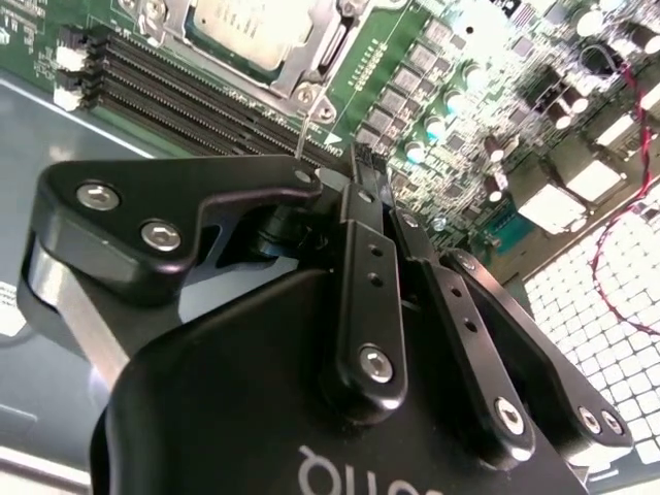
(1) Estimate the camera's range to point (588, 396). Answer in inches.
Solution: 3.8 in.
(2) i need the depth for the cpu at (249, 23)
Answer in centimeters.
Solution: 16.3 cm.
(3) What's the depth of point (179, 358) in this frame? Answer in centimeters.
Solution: 6.1 cm.
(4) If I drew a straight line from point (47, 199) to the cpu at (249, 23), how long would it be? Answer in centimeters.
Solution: 12.6 cm.
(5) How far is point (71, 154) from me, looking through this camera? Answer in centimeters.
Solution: 18.9 cm.
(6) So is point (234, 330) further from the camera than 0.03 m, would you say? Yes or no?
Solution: Yes.
